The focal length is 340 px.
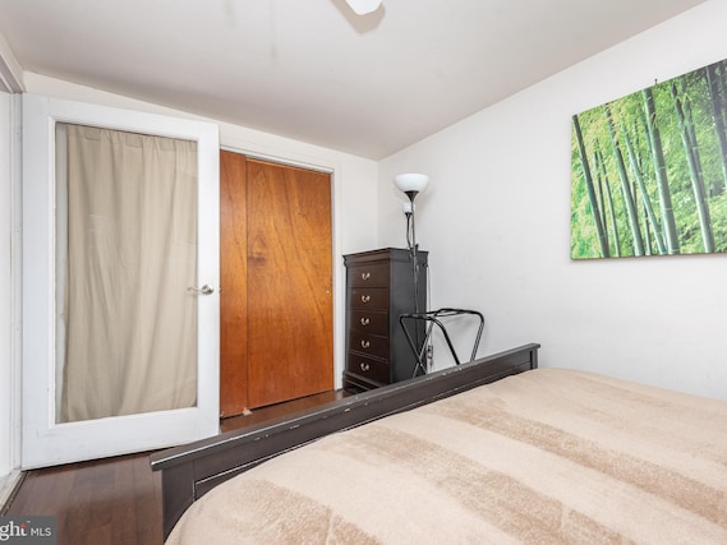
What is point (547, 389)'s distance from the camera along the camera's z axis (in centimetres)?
126

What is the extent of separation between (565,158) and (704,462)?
1.61 m

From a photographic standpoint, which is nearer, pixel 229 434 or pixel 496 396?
pixel 229 434

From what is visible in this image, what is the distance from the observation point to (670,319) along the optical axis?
1.50 metres

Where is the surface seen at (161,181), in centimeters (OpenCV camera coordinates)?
(-125, -57, 217)

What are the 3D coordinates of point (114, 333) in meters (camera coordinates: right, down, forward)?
(-1.46, 0.36, 2.06)

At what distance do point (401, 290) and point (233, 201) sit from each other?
1.47 m

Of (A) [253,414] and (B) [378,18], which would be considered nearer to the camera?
(B) [378,18]

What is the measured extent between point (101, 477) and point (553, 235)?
2.76 meters

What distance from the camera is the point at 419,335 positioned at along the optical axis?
8.87 feet

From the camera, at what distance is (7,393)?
181 centimetres

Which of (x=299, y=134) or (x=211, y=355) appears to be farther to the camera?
(x=299, y=134)

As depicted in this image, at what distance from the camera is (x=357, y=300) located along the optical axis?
293 centimetres

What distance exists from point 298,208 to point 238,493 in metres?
2.54

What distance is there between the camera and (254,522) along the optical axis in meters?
0.58

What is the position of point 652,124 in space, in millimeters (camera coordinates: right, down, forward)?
(1351, -693, 1531)

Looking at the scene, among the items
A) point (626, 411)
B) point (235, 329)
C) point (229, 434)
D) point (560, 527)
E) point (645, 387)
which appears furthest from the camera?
point (235, 329)

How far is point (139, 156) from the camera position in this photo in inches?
83.3

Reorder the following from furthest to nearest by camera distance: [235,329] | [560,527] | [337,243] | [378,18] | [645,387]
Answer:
[337,243], [235,329], [378,18], [645,387], [560,527]

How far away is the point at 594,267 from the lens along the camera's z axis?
1.75 metres

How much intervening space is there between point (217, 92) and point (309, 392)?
2363mm

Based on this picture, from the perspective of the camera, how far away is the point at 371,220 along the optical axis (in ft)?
10.9

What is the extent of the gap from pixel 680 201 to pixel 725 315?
0.52 m
